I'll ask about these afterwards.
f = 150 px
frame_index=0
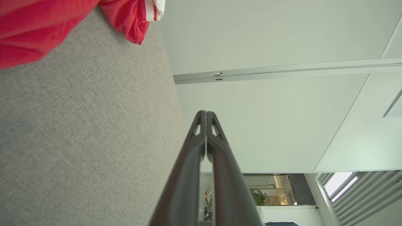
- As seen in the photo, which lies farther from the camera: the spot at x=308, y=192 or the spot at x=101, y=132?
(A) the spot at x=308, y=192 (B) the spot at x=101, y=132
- (A)
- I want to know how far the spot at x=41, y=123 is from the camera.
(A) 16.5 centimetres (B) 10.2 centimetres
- (B)
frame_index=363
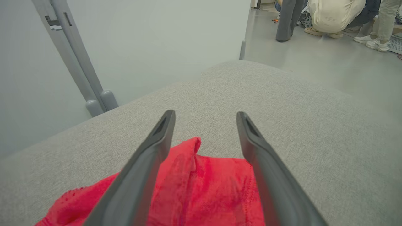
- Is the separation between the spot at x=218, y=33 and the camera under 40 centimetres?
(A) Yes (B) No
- (B)
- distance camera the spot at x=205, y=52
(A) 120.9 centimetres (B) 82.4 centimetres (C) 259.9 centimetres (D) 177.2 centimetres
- (B)
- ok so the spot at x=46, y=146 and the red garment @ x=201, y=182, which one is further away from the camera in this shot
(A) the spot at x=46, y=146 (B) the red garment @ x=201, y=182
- (A)
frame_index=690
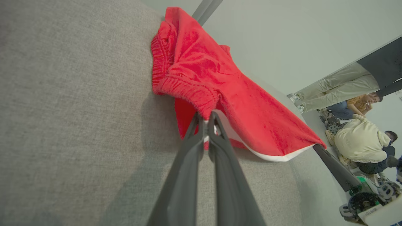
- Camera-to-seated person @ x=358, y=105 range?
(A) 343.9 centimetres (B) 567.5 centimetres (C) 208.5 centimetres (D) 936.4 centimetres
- (C)
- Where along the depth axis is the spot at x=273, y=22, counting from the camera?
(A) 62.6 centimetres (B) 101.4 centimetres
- (A)
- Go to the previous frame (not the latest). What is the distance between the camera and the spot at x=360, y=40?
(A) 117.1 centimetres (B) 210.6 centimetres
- (B)
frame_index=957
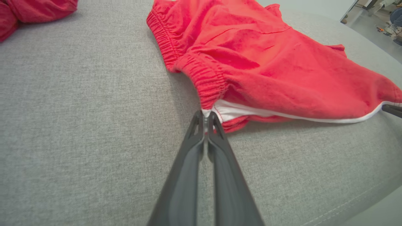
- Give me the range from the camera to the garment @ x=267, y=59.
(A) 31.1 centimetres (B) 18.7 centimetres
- (B)
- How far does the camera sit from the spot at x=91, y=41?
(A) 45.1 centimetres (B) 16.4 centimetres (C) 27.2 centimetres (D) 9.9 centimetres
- (B)
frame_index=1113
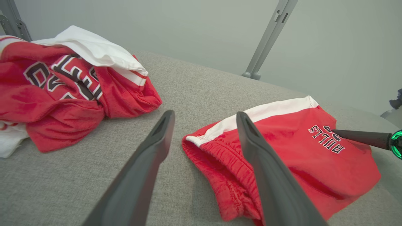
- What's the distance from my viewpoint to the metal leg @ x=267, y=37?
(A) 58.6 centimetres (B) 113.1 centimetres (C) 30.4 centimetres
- (A)
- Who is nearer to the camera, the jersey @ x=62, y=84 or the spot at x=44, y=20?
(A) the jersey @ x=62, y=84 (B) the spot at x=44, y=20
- (A)
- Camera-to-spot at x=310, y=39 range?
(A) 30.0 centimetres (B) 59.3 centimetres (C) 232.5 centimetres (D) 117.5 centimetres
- (B)
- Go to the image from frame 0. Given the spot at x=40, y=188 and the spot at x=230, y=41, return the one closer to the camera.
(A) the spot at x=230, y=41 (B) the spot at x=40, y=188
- (B)
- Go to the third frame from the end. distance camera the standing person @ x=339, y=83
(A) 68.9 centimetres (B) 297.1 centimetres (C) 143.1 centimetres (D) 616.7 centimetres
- (C)
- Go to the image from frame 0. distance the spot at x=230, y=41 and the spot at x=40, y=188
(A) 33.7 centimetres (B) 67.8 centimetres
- (B)
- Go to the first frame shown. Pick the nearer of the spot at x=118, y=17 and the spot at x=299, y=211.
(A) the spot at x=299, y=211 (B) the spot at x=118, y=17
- (B)
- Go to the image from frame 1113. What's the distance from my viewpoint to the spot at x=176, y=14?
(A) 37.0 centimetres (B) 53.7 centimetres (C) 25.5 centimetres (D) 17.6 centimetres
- (B)
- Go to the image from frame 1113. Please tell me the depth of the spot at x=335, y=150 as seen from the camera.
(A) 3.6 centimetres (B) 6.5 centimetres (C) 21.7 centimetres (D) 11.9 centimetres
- (C)
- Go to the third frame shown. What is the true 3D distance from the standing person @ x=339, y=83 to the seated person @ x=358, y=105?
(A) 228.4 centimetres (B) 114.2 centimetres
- (B)
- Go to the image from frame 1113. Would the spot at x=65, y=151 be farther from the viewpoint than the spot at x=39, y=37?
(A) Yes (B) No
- (B)
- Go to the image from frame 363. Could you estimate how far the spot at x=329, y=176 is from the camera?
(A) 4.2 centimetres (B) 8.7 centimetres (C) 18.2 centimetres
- (C)
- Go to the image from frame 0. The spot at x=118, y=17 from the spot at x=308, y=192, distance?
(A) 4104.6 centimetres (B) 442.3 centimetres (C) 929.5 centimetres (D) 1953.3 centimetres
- (B)
